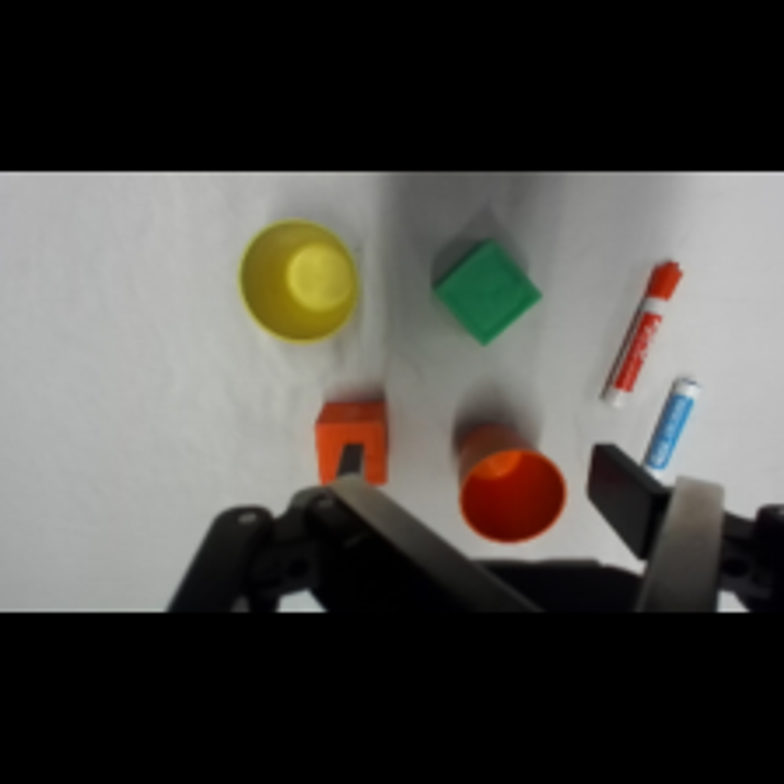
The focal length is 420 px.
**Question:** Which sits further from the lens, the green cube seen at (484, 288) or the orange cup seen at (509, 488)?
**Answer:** When the orange cup seen at (509, 488) and the green cube seen at (484, 288) are compared by camera distance, the farther is the orange cup.

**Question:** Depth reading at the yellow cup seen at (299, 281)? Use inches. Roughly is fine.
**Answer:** Relative to the camera, the yellow cup seen at (299, 281) sits at a depth of 14 inches.

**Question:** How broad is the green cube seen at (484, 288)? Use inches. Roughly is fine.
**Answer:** The estimated width of the green cube seen at (484, 288) is 2 inches.

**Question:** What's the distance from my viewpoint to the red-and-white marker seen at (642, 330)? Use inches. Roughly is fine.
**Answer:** The photo places the red-and-white marker seen at (642, 330) at a depth of 14 inches.

